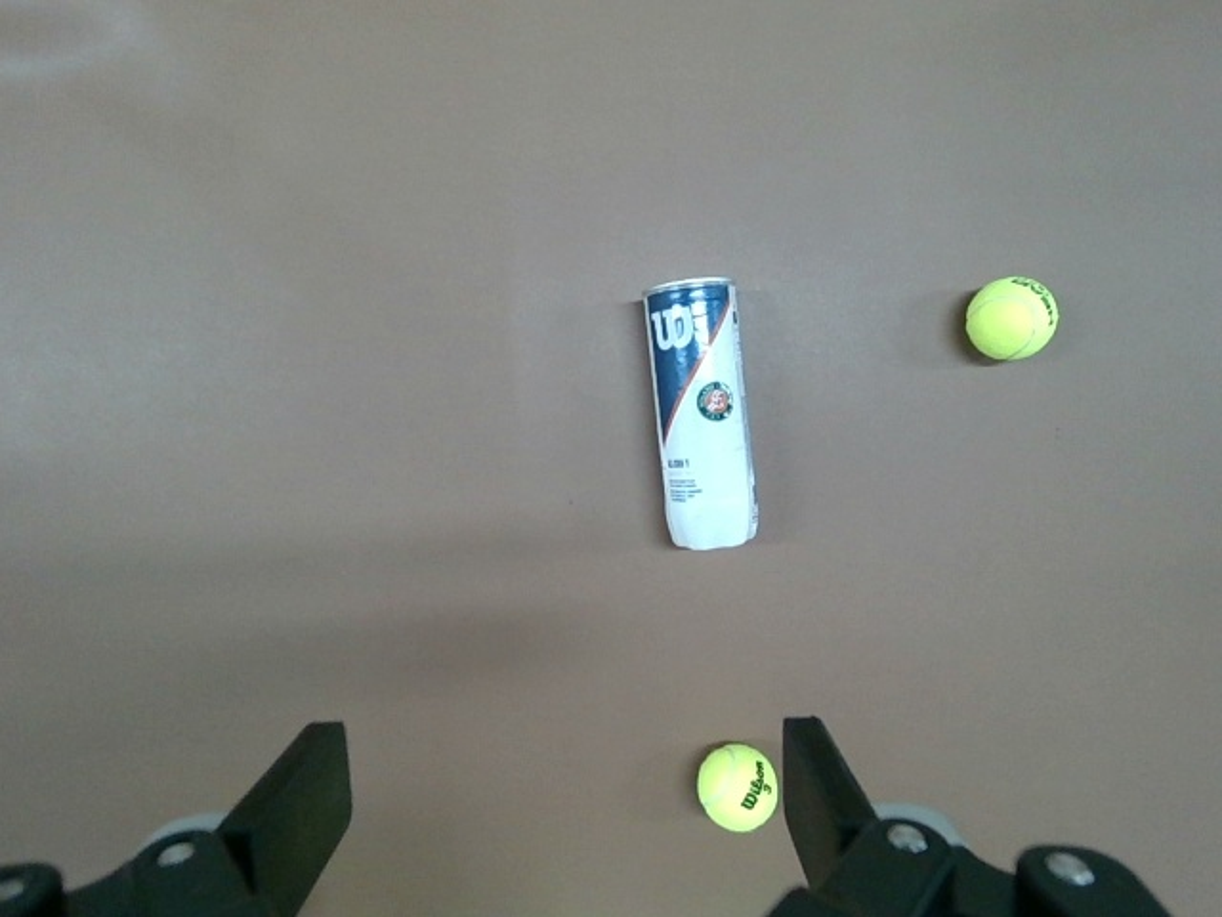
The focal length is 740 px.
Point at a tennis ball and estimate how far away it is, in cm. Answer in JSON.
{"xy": [1012, 314], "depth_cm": 57.8}
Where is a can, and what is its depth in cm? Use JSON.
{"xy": [690, 314], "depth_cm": 56.5}
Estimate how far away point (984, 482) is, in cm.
64.6
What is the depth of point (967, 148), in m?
0.624
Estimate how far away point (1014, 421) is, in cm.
64.2
